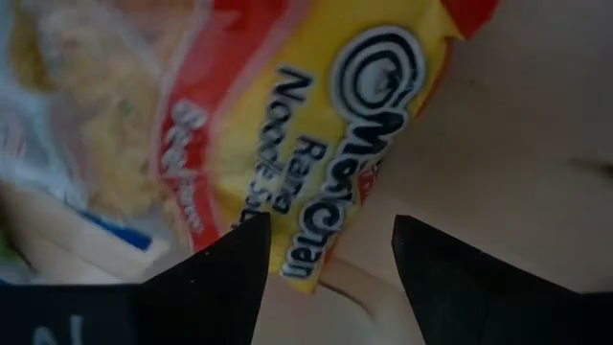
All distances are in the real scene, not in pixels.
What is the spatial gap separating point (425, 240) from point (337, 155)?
3.5 cm

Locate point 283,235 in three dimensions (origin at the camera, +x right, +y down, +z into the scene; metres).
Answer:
(-0.009, 0.021, 0.111)

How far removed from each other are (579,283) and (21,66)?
0.250m

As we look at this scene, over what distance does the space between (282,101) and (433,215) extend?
8.1cm

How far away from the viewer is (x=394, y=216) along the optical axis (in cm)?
13.6

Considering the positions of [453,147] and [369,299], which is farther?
[369,299]

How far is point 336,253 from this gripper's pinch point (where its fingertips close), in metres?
0.054

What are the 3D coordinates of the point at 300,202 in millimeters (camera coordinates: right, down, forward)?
(-3, 9, 105)

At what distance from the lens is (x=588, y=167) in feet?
0.334

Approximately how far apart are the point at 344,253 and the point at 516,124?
0.094 metres

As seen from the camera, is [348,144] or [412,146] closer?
[348,144]

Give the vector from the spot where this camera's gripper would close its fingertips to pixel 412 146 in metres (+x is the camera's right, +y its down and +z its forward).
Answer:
(0.030, -0.030, 0.010)

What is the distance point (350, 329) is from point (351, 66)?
0.524 feet

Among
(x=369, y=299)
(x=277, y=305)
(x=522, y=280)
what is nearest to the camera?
(x=522, y=280)

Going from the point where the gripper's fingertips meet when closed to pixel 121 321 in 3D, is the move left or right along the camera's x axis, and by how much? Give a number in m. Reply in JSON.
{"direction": "left", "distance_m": 0.031}

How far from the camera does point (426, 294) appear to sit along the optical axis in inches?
3.26

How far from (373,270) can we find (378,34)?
0.114 metres

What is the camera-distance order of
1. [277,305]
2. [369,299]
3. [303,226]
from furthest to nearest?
[277,305]
[369,299]
[303,226]

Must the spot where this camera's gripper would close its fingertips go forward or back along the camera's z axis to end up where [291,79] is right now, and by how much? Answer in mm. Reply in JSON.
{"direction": "back", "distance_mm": 20}

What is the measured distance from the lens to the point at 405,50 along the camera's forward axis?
8.3 cm

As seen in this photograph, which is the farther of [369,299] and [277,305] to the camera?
[277,305]

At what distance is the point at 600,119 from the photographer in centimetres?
9.4

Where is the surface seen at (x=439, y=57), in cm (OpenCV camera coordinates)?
(3.6, -3.2, 8.5)

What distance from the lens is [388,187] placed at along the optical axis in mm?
130

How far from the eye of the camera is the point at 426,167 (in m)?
0.120

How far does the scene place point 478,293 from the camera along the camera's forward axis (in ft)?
0.205

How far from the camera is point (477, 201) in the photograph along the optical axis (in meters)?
0.119
